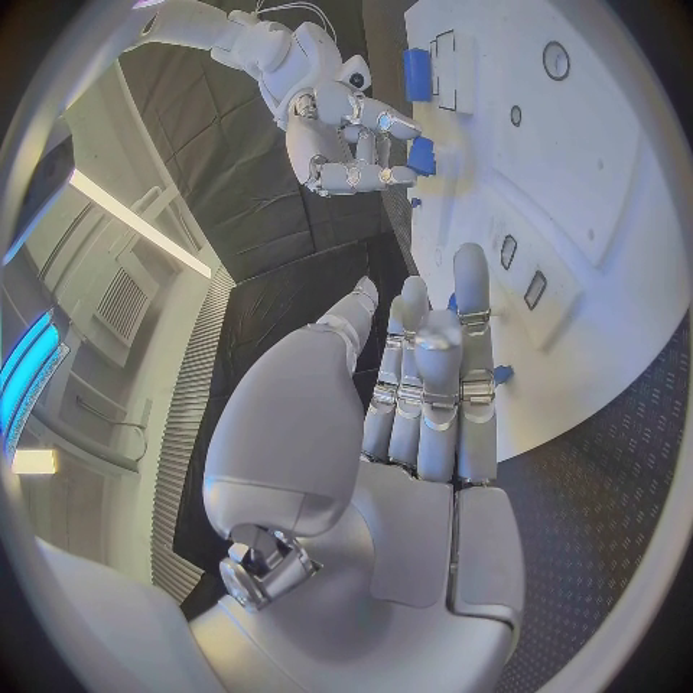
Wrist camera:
Question: Are the camera and the spot at column 181, row 273 separated by more than 50in? Return JSON.
Answer: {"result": true}

Question: Tell me which of the spot at column 511, row 390 and the spot at column 365, row 214 is more distant from the lens. Return JSON.
Answer: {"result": "spot at column 365, row 214"}

Question: Which is the far one, the spot at column 198, row 371 or the spot at column 458, row 149? Return JSON.
Answer: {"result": "spot at column 198, row 371"}

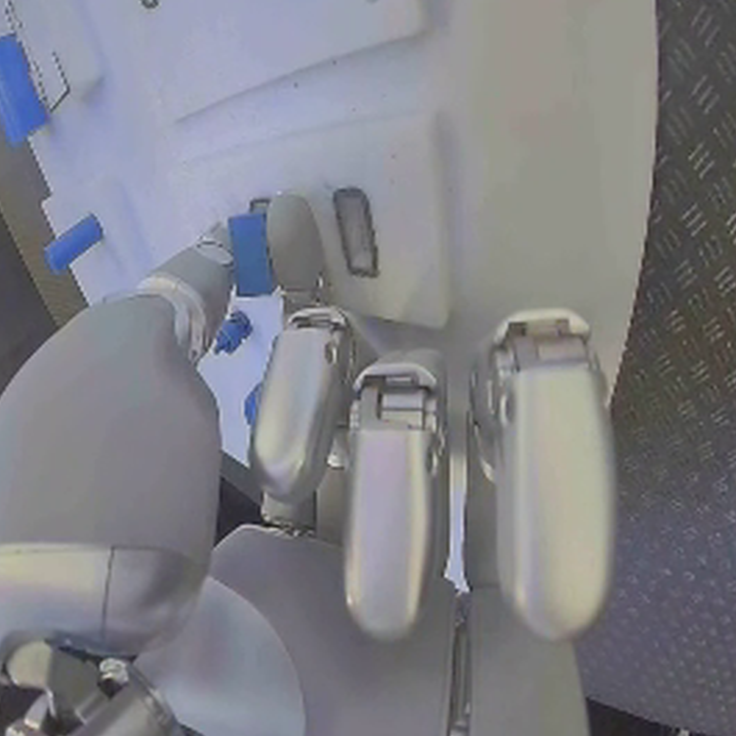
Question: Are the camera and the spot at column 293, row 190 separated by more than 3in? Return JSON.
Answer: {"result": true}

Question: Tell me which of the spot at column 162, row 179 and the spot at column 431, row 81 is more distant from the lens. Return JSON.
Answer: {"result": "spot at column 162, row 179"}

Question: Which is the far one, the spot at column 387, row 290 or the spot at column 409, row 26? Return JSON.
Answer: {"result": "spot at column 387, row 290"}

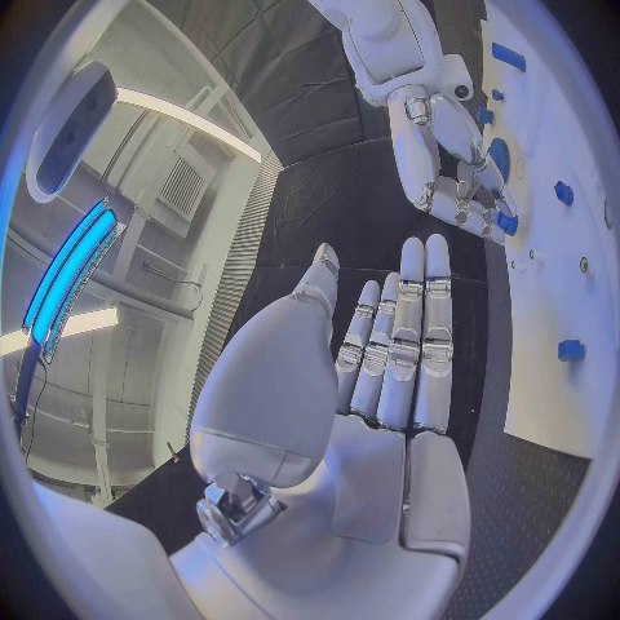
Question: Are the camera and the spot at column 208, row 237 separated by more than 100in? Return JSON.
Answer: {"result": false}

Question: Tell me which of the spot at column 380, row 194 and the spot at column 209, row 155 is more distant from the lens. Return JSON.
Answer: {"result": "spot at column 209, row 155"}

Question: Which is the far one, the spot at column 262, row 198 or the spot at column 364, row 147? Return JSON.
Answer: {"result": "spot at column 262, row 198"}

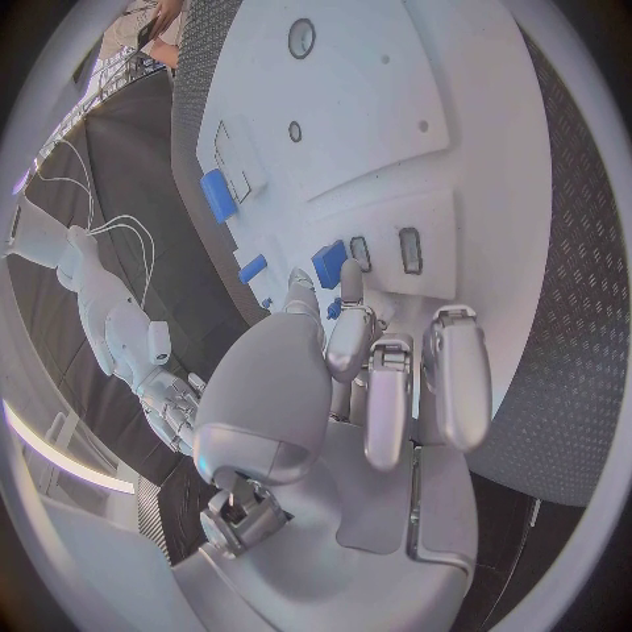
Question: Are the camera and the spot at column 408, row 245 separated by more than 7in? Return JSON.
Answer: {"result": false}

Question: Tell me which of the spot at column 223, row 312 and the spot at column 345, row 228 is more distant from the lens. Return JSON.
Answer: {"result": "spot at column 223, row 312"}

Question: Which is the far one, the spot at column 252, row 228 or the spot at column 317, row 202? Return JSON.
Answer: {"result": "spot at column 252, row 228"}

